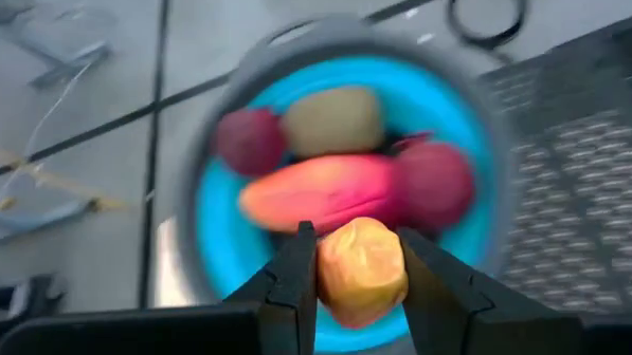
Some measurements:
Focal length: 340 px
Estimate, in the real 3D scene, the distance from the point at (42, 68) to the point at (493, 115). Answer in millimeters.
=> 3185 millimeters
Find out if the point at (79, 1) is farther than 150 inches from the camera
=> No
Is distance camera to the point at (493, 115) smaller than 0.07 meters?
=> No
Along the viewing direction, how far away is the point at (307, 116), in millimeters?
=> 224 millimeters
